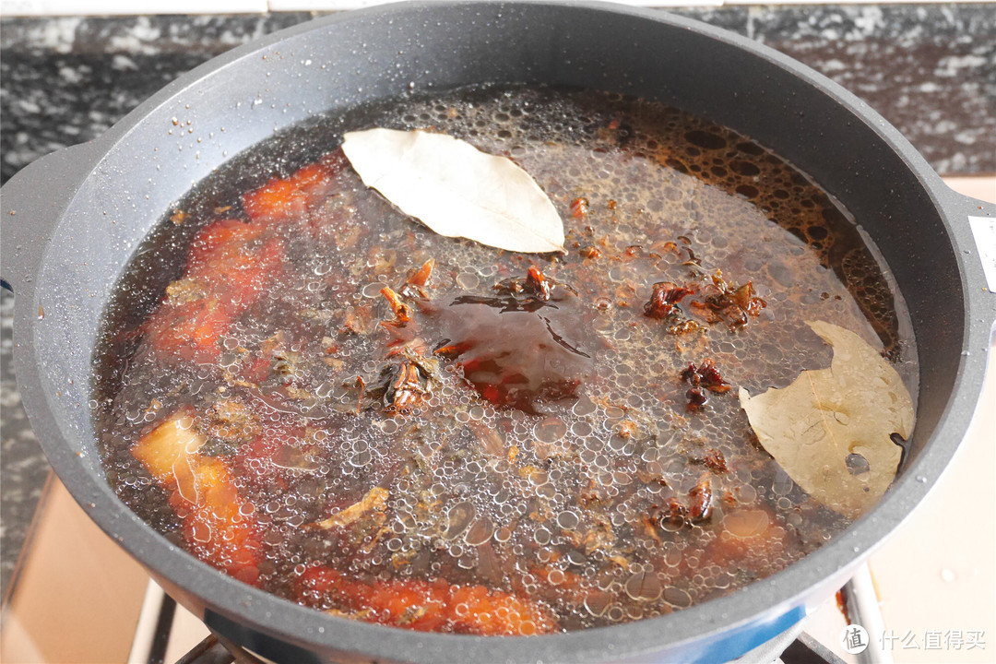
<question>Measure the bay leaf located at 456,187 for me, longest side.</question>
<answer>72 mm.</answer>
<question>The bay leaf located at 456,187 less wide than 10 mm? Yes or no?</question>
<answer>No.</answer>
<question>depth from camera for the bay leaf located at 456,187</question>
<answer>351 mm.</answer>
